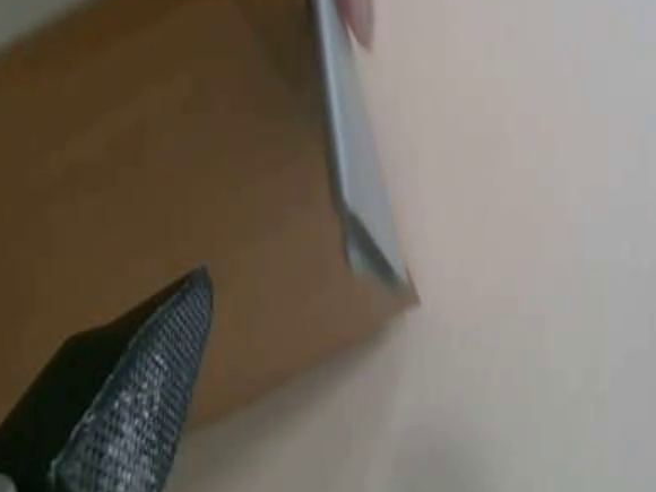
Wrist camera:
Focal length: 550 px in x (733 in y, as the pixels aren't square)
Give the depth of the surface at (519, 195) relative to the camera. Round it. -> 17 inches.
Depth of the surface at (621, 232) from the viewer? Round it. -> 16 inches.
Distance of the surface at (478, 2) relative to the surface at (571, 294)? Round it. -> 8 inches.
